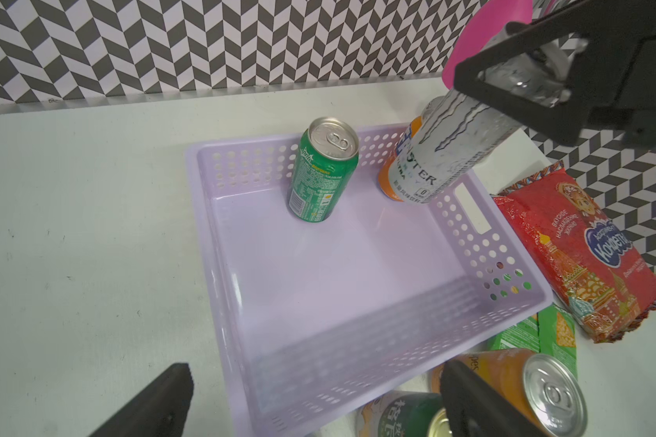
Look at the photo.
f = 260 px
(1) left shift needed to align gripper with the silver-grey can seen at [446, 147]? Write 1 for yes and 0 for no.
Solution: 0
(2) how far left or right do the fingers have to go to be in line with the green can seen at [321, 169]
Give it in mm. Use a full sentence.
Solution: The off-center distance of the green can seen at [321, 169] from the gripper centerline is 20 millimeters right.
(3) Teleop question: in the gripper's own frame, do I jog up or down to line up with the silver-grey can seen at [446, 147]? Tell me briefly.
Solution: You'd move up.
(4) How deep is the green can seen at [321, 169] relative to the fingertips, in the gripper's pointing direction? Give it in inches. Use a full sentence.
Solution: To be level with the green can seen at [321, 169], the gripper must still advance 7.6 inches.
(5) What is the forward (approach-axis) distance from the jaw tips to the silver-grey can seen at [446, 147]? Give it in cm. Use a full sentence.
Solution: Depth-wise, along the approach, the silver-grey can seen at [446, 147] lies in front of the fingers by 16.0 centimeters.
